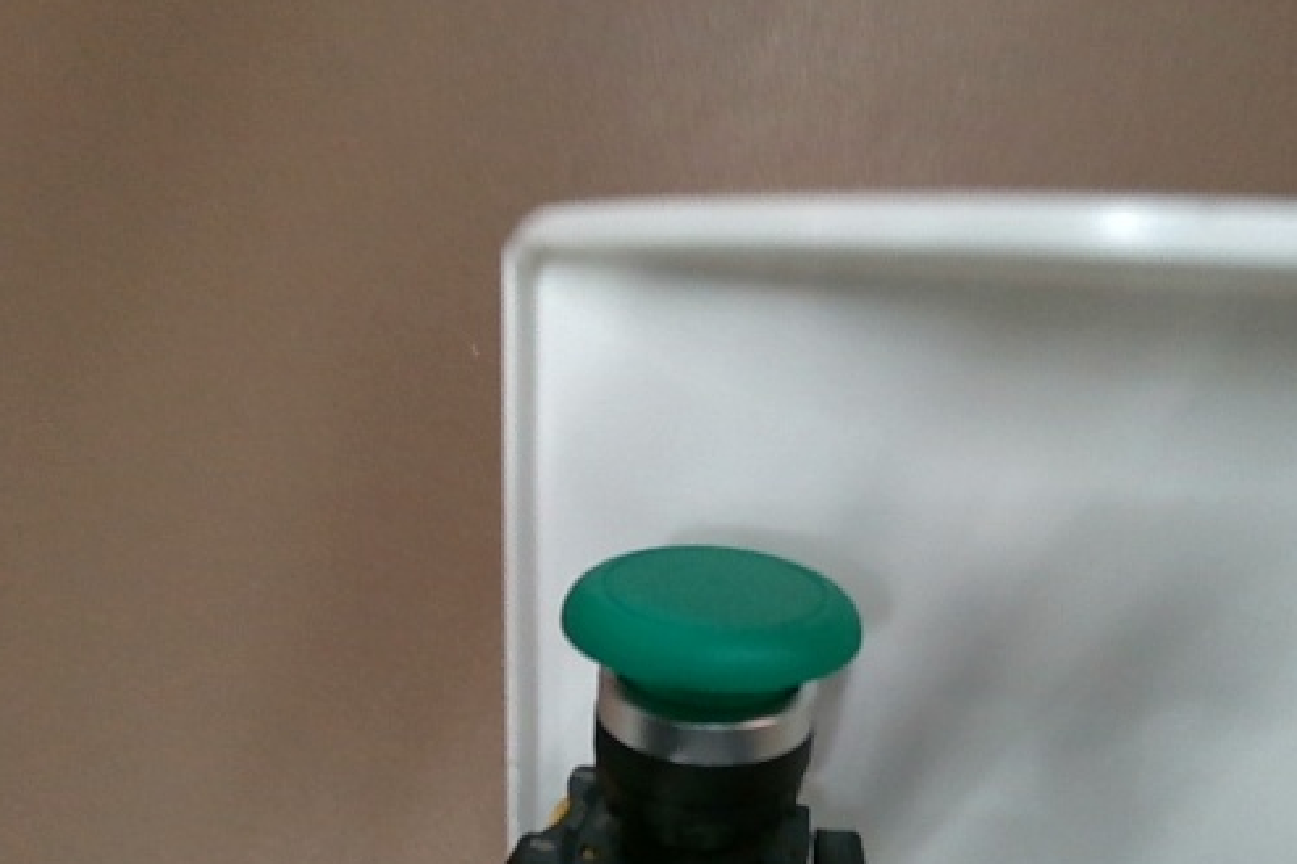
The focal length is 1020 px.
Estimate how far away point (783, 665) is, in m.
0.140
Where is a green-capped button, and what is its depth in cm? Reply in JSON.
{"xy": [710, 631], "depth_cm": 14.0}
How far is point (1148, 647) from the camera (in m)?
0.206
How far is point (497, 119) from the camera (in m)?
0.221
